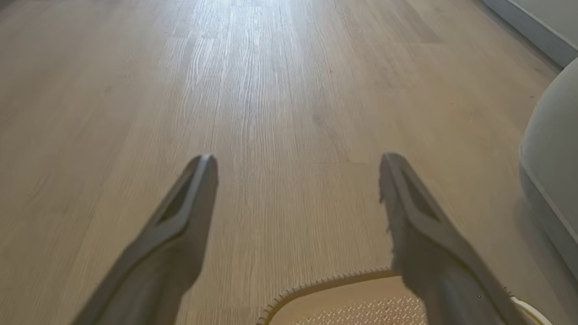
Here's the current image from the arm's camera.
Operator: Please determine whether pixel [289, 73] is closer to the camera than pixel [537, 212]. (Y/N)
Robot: N
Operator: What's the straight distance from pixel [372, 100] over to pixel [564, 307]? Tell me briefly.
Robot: Looks like 588 mm.
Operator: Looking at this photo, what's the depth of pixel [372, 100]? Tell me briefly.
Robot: The camera is 1022 mm from pixel [372, 100].
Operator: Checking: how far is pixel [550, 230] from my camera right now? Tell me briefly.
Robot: Around 649 mm.
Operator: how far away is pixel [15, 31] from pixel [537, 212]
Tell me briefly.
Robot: Roughly 1463 mm.
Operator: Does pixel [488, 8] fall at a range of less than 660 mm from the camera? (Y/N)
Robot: N
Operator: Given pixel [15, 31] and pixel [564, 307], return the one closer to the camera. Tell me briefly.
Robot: Pixel [564, 307] is nearer the lens.
